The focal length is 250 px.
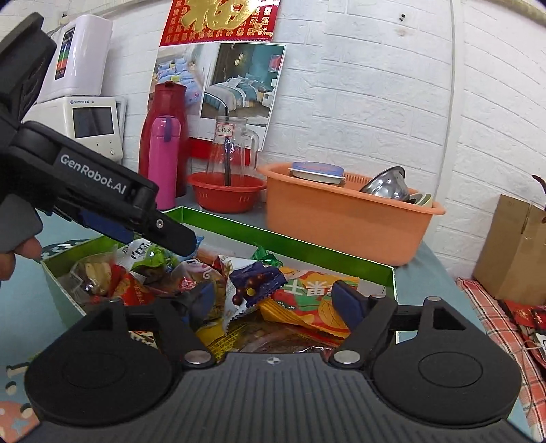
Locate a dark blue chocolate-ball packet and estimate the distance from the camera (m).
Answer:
(254, 283), 0.161 m

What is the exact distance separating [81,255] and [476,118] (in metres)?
0.800

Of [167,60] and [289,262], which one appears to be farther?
[167,60]

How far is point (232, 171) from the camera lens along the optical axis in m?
0.580

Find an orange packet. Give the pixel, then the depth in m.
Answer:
[307, 302], 0.163 m

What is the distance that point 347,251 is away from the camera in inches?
15.16

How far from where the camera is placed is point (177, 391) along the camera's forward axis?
0.139 ft

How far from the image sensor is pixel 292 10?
48.7 cm

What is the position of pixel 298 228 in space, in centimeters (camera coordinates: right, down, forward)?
(3.8, 1.1, 40.0)

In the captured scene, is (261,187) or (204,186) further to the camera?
(261,187)

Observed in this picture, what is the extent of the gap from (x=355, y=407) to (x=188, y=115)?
70.5cm

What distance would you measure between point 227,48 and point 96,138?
1.507 feet

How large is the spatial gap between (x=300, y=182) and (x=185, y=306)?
28.4 centimetres

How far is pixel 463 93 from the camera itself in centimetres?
44.2

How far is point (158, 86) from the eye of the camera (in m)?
0.512

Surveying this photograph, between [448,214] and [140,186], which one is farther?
[448,214]

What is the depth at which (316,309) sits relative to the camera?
154mm

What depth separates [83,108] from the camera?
1.749 feet

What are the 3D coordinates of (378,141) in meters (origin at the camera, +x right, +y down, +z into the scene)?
(0.246, -0.189, 0.548)
